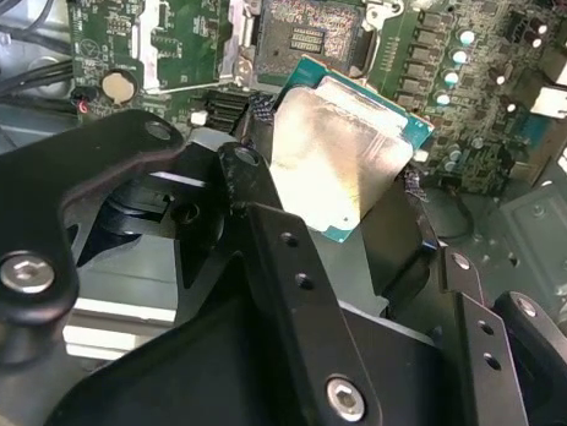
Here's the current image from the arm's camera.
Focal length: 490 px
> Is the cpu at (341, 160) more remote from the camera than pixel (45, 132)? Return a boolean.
False
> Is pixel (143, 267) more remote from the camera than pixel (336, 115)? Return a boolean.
True
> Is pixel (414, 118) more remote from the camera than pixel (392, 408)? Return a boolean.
True
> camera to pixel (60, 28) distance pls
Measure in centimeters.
Approx. 30.6cm
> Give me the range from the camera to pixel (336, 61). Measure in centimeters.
Approx. 29.4cm
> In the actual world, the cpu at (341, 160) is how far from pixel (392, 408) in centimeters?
Approx. 8.3cm
